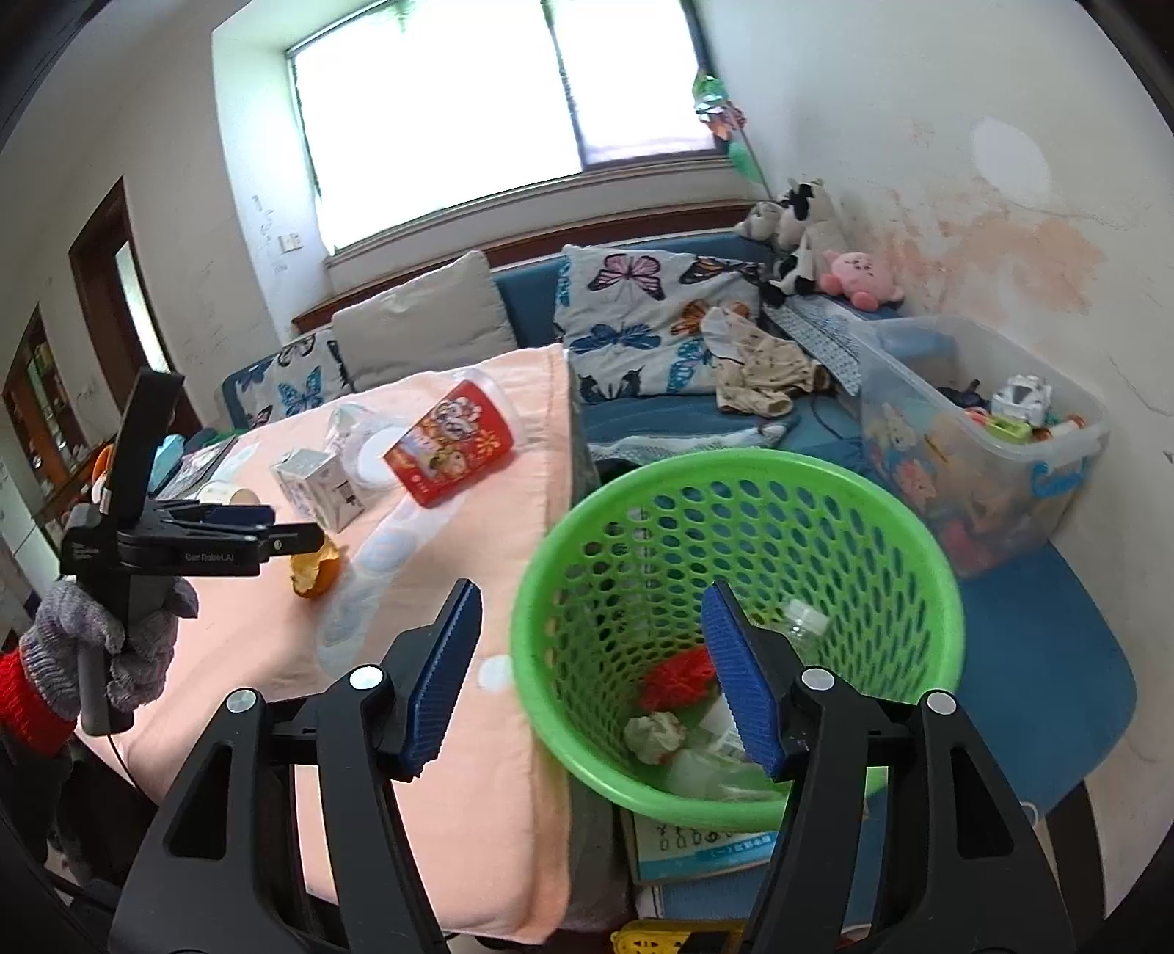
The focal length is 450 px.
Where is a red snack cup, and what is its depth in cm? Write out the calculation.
Pixel: (467, 432)
Endpoints: (400, 480), (505, 398)
Size in pixels = √((505 - 400)² + (480 - 398)²) = 133 px
Physical size ≈ 11.3 cm
Depth = focal length × physical size / size in pixels = 450 × 11.3 / 133 = 38.2 cm
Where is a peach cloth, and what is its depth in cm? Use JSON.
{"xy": [486, 813], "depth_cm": 16.2}
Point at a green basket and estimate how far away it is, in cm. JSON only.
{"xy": [609, 597], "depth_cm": 33.9}
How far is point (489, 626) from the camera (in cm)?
25.8
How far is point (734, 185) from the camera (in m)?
1.667
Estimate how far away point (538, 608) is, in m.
0.263
